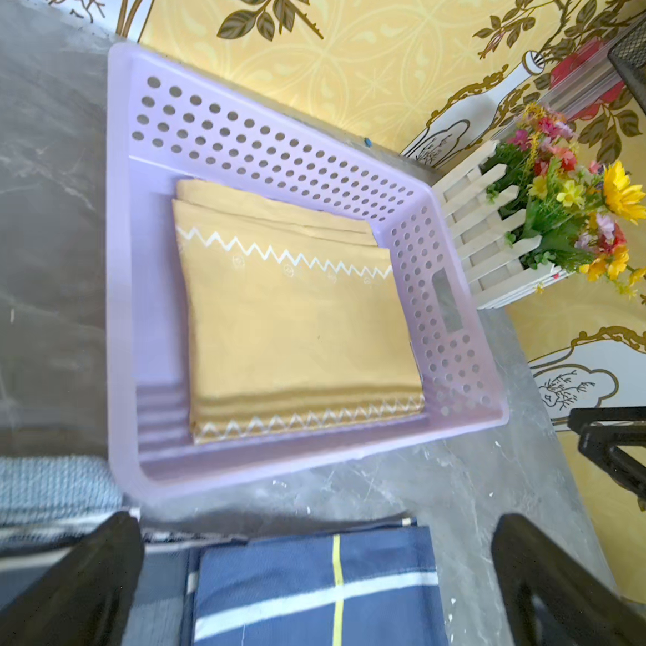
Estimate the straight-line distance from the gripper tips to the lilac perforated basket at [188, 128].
29.7cm.
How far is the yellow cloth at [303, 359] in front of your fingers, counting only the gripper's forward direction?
20.4cm.
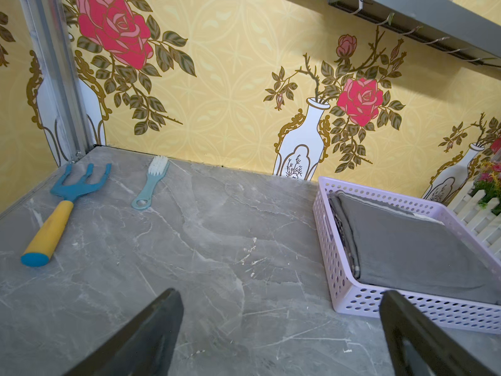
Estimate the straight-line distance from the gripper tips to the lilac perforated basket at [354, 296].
24.4cm.
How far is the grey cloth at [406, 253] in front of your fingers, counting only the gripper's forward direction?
21.0cm.
